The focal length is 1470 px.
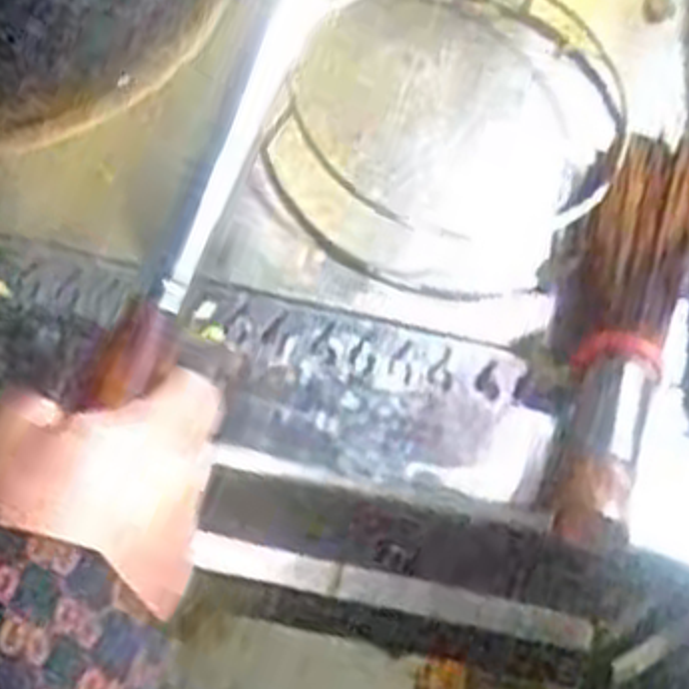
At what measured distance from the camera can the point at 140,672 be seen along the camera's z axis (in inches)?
17.66

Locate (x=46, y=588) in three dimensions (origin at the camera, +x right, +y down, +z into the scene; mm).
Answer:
(-87, 70, 434)

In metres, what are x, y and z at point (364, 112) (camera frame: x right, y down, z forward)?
(0.014, -0.159, 1.007)

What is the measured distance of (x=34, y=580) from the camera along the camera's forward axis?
43.6 centimetres

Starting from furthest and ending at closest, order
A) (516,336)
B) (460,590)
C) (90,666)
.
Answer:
(460,590) > (516,336) > (90,666)

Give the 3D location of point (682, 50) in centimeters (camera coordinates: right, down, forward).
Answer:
(24.5, -21.3, 106.6)

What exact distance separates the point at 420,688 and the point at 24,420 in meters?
1.178

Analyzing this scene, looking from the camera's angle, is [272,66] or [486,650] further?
[486,650]

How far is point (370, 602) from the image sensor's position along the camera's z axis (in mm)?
1093

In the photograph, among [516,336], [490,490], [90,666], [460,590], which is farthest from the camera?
[460,590]

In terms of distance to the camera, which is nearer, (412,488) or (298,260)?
(412,488)

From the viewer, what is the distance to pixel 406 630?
1123 millimetres

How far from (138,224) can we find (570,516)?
321 millimetres

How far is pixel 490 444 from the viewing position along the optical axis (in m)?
0.868

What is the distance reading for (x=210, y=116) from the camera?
0.925 m

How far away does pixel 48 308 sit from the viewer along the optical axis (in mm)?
867

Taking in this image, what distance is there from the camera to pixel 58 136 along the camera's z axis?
950mm

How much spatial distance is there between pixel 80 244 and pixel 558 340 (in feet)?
0.986

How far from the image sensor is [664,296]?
91.3 cm

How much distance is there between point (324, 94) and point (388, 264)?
13.5 cm

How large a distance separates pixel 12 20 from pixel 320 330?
29.7 centimetres

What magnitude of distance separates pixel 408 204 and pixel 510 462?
19.8 cm

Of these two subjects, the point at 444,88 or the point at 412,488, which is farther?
the point at 444,88
